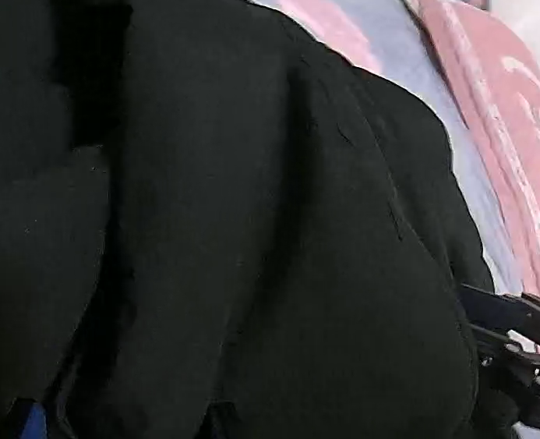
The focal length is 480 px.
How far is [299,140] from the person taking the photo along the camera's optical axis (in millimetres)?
133

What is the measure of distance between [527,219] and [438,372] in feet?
1.90

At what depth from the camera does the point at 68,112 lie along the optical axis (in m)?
0.13

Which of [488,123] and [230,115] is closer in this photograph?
[230,115]

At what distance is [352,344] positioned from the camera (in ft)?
0.42

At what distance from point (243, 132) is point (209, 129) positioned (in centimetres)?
1.0

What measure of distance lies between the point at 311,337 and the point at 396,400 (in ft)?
0.12

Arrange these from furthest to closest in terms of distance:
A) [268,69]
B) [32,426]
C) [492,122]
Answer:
[492,122], [268,69], [32,426]

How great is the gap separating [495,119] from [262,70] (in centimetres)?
66.1

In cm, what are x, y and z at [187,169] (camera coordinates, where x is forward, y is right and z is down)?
(10.9, -1.8, -1.1)

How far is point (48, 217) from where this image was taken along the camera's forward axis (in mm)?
94

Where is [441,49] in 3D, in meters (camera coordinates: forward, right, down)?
(0.734, 0.297, -0.280)

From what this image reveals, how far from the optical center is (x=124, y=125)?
10.8 centimetres

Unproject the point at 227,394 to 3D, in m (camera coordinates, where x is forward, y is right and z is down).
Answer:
(0.115, -0.009, 0.043)

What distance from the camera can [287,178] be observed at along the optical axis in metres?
0.13

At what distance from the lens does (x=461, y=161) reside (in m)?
0.59

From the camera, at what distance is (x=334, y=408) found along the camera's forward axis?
0.416 ft

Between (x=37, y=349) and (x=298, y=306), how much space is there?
0.211 feet

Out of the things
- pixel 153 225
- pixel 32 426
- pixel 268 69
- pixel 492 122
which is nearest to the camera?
pixel 32 426

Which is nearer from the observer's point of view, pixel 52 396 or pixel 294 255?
pixel 52 396

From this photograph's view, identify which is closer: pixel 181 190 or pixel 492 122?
pixel 181 190

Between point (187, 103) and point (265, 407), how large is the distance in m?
0.08

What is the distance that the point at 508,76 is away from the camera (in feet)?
2.32
